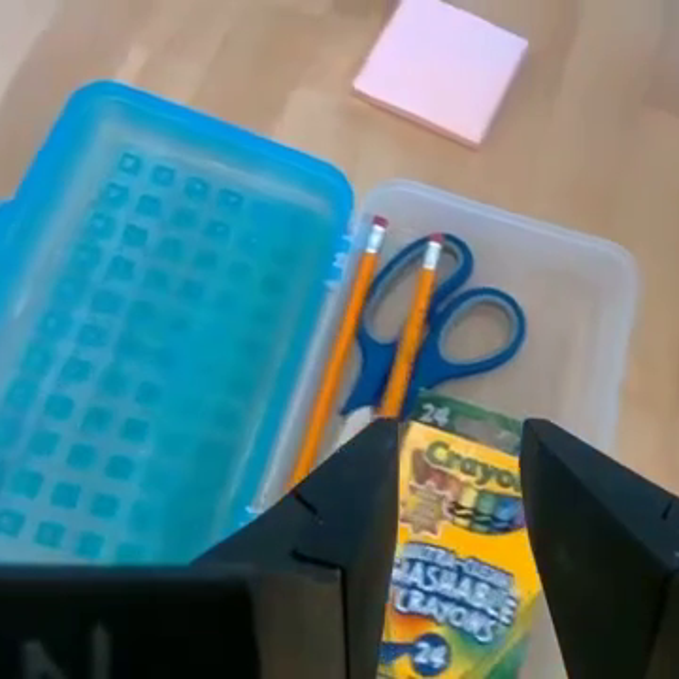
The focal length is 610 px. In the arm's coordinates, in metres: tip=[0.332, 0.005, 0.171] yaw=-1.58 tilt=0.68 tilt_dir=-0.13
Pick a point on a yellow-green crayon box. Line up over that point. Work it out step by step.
Yellow-green crayon box: pixel (457, 549)
Spot straight below the gripper: (393, 513)
Offset right in the image ≈ 0.023 m
Offset up in the image ≈ -0.016 m
Image right, in the arm's axes = (cos(yaw), sin(yaw)) = (cos(-1.58), sin(-1.58)) = (-0.009, -1.000)
Image up, in the arm's axes = (-sin(yaw), cos(yaw)) = (1.000, -0.009)
Move = offset right · image right + offset up · image up = 0.023 · (-0.009, -1.000) + (-0.016) · (1.000, -0.009) = (-0.016, -0.023) m
Target = tip + move = (0.332, 0.005) + (-0.016, -0.023) = (0.316, -0.018) m
Distance to move = √((-0.016)² + (-0.023)²) = 0.028 m
Lined up already (within 0.02 m)? 0.028 ≥ 0.02, so no
